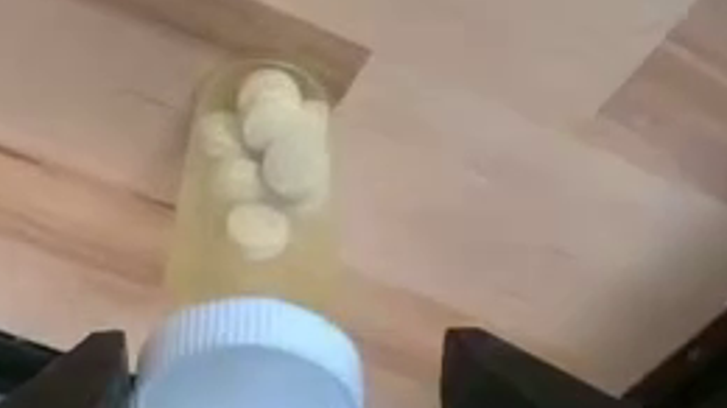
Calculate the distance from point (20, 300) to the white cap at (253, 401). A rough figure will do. 10 centimetres.
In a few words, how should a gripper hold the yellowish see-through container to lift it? Gently, around its sides, without squeezing hard.
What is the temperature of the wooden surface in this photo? The photo can't show the temperature of the wooden surface, so I can't tell.
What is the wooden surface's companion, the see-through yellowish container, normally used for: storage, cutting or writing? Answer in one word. Storage
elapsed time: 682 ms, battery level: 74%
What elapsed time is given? The elapsed time given is 682 ms.
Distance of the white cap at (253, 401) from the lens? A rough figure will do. 10 centimetres.
